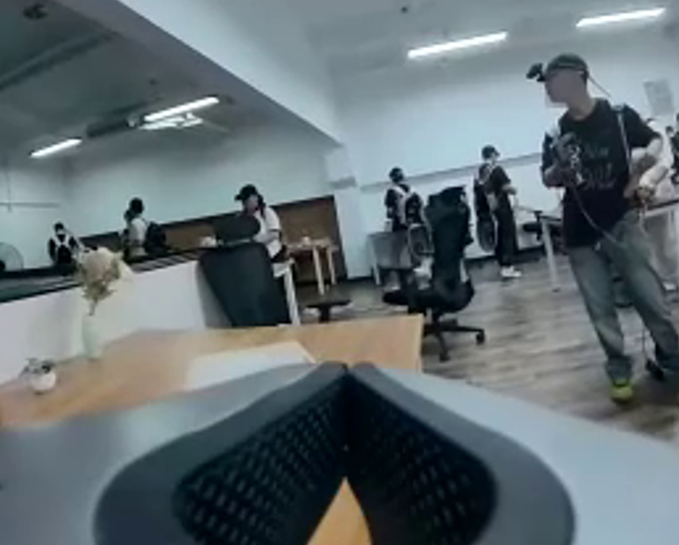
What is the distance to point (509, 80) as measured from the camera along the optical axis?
4682 mm

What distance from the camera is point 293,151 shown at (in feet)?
17.444

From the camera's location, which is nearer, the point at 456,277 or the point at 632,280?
the point at 632,280

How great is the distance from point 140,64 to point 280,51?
2.200 m

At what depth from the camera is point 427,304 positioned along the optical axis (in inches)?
106.94

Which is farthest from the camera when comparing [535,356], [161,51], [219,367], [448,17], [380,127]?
[380,127]

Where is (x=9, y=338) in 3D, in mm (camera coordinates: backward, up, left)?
(-906, -216, 859)

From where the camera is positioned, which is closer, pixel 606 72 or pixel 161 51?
pixel 161 51

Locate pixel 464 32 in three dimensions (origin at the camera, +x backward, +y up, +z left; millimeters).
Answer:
(-4148, 2899, -1565)

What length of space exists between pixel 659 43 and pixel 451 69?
322.0 cm

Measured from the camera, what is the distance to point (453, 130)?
16.274 feet

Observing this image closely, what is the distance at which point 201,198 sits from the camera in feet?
18.341

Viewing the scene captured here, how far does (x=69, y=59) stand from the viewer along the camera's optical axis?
3541mm

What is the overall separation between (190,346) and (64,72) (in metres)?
4.841

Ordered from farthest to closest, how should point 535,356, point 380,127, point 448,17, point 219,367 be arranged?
point 380,127, point 448,17, point 535,356, point 219,367

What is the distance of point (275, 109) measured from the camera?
3.338 meters

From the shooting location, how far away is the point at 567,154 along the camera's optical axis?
1.449 metres

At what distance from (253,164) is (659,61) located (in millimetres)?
6123

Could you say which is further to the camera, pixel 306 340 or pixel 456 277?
pixel 456 277

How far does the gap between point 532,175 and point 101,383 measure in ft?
17.498

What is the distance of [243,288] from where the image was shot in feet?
6.459

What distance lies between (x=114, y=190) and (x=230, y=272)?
195.91 inches

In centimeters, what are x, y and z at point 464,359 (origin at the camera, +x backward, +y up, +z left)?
(-258.9, -58.8, -80.6)
